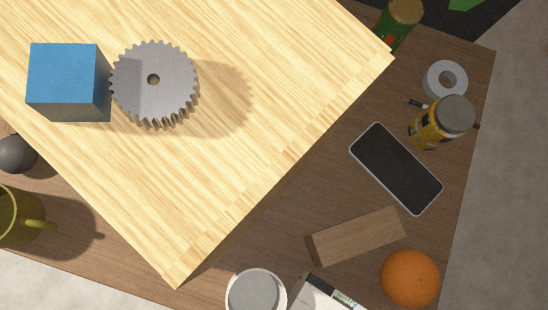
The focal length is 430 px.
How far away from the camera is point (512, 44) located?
4.870 feet

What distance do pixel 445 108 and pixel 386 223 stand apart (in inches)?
7.23

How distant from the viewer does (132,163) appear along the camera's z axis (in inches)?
10.25

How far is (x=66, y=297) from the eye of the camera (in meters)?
1.18

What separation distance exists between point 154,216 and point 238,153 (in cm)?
6.2

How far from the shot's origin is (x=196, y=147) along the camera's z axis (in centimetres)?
26.6

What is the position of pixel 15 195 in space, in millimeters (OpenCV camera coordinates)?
(-337, 53, 561)

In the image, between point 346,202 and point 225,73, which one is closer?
point 225,73

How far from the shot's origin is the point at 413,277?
588 mm

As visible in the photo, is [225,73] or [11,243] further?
[11,243]

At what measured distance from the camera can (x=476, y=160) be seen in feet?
4.52

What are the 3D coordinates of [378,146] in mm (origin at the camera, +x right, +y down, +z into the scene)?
(169, -13, 698)

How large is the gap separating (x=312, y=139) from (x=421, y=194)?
0.47 meters

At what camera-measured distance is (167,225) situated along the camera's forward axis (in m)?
0.25

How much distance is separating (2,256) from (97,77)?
1196mm

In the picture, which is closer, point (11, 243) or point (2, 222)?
point (11, 243)

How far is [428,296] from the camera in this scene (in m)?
0.59
